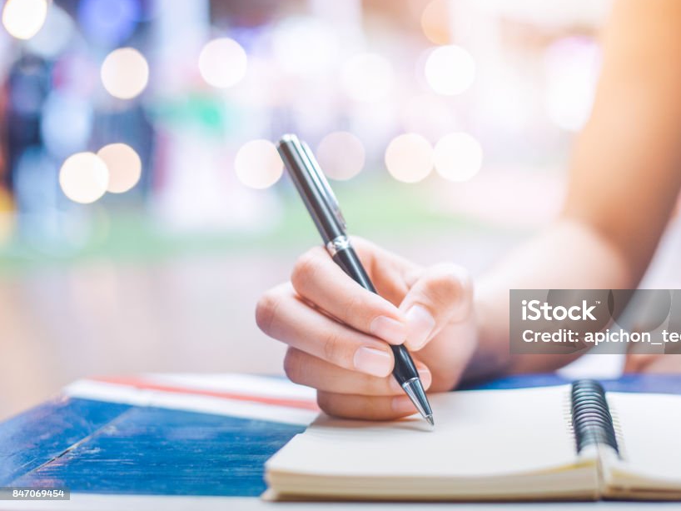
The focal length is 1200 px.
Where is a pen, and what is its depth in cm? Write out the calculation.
Location: (342, 249)
Opposite edges: (285, 133), (434, 423)
Size in the image = √((434 − 285)² + (423 − 133)²) = 326 px
True size ≈ 13.0 cm
Depth = focal length × true size ÷ size in the image = 1200 × 13.0 ÷ 326 = 47.9 cm
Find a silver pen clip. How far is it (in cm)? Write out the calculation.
Location: (321, 182)
Opposite edges: (299, 141), (345, 228)
Size in the image = √((345 − 299)² + (228 − 141)²) = 98 px
True size ≈ 4.0 cm
Depth = focal length × true size ÷ size in the image = 1200 × 4.0 ÷ 98 = 49.0 cm
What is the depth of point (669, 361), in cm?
54.2
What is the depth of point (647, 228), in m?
0.627
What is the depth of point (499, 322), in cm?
53.3
